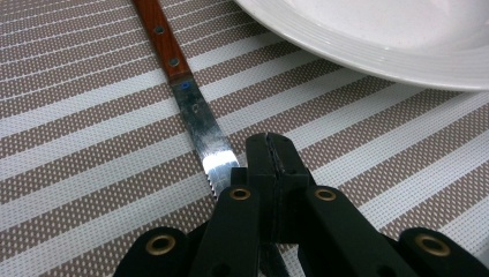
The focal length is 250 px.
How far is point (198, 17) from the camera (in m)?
0.162
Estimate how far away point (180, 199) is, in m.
0.108
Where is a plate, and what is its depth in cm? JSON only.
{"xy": [413, 42], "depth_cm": 15.2}
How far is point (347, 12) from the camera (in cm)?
16.6
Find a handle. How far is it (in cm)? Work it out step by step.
Location: (155, 22)
Edges: (152, 42), (172, 33)
Span in the image = sqrt((172 - 152)**2 + (42 - 33)**2) = 22 px
Real span ~ 1.3 cm
Depth = focal length * real span / span in the image = 250 * 1.3 / 22 = 14.8 cm
